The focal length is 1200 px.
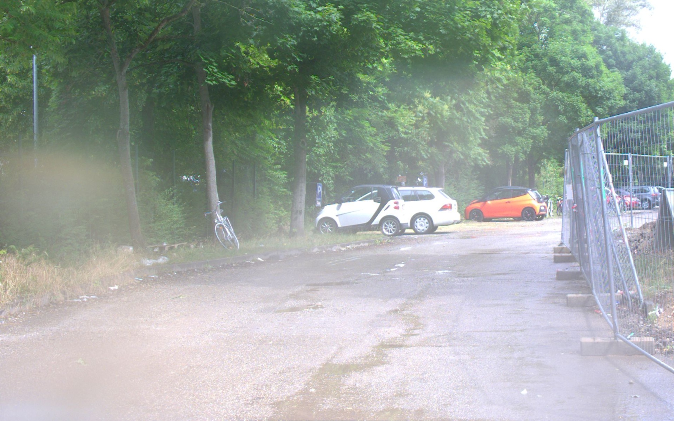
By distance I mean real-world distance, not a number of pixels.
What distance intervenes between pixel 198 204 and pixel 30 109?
527cm

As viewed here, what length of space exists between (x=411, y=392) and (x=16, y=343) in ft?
14.9

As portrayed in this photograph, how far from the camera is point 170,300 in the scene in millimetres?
15447

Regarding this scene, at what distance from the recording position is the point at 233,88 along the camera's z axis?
25.3m

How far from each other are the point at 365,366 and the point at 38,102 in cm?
2030

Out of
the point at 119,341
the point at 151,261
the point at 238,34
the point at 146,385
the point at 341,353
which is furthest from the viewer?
the point at 238,34

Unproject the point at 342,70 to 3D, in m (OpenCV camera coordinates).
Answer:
(0.16, -2.88, 25.65)

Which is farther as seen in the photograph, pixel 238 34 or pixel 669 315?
pixel 238 34

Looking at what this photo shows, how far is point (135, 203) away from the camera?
856 inches

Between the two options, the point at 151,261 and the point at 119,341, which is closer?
the point at 119,341

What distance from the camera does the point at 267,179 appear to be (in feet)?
114

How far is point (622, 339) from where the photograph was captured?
11.4m

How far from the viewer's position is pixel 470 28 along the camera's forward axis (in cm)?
2668

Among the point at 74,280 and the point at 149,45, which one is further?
the point at 149,45

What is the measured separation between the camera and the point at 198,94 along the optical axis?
87.4 feet

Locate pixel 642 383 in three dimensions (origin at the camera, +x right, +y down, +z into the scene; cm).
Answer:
(231, 132, 903)

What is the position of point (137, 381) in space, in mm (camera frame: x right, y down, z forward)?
(-1536, 1357, 9381)

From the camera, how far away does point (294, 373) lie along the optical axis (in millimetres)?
9854

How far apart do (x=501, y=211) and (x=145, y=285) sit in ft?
117

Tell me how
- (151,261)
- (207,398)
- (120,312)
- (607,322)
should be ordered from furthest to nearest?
1. (151,261)
2. (120,312)
3. (607,322)
4. (207,398)

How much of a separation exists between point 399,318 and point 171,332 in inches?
102

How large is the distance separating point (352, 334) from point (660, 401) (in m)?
4.42

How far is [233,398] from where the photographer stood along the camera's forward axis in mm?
8759
